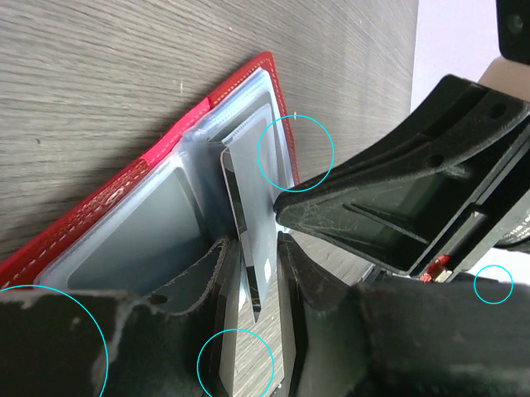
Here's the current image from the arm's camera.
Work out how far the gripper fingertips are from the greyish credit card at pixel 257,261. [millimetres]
From the fingertips, the distance to the greyish credit card at pixel 257,261 comes to 10 mm.

